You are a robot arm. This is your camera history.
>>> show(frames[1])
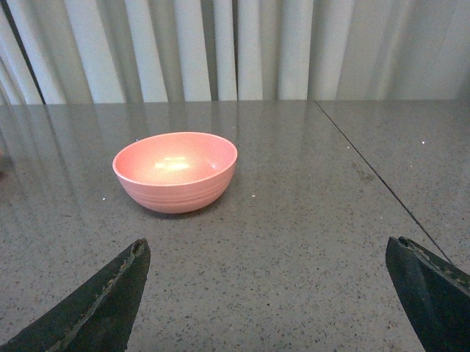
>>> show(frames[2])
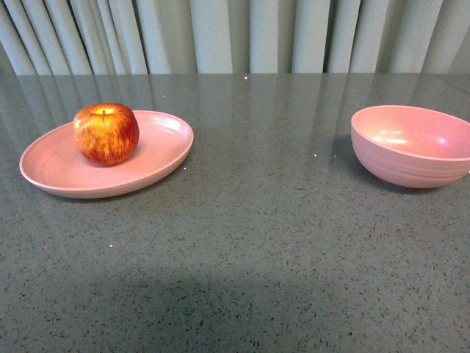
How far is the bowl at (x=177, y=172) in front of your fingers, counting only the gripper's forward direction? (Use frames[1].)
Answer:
0.265 m.
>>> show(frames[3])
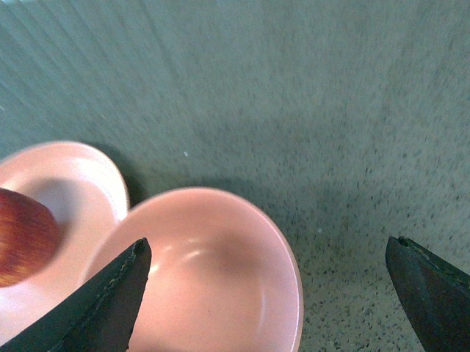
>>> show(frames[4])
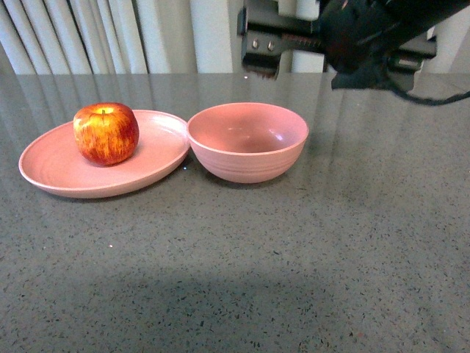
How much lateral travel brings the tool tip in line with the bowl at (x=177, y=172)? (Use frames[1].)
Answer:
Left: 0.086 m.
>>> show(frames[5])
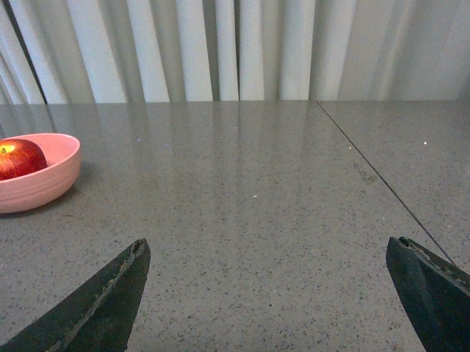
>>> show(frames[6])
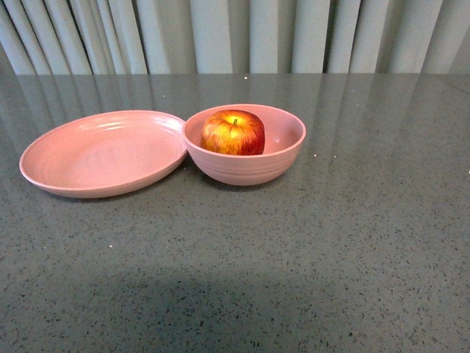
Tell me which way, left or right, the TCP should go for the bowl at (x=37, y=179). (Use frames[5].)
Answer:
Left.
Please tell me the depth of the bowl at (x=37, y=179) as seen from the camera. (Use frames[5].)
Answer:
0.296 m.
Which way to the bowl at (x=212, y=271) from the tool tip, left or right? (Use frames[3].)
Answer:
Left.
